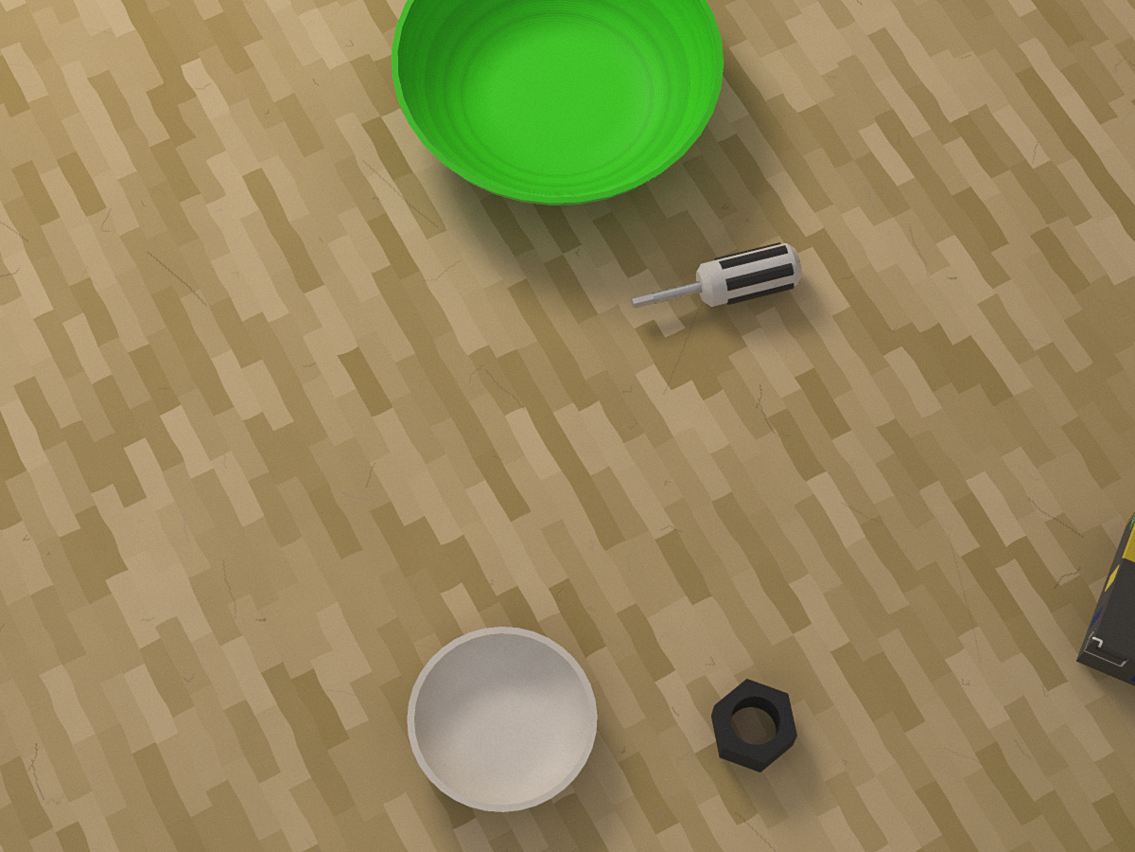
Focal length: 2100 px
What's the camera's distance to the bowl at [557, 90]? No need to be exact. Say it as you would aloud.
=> forty inches
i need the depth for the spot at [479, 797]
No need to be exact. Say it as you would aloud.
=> thirty-four inches
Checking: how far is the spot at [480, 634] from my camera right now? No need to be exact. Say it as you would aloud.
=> thirty-five inches
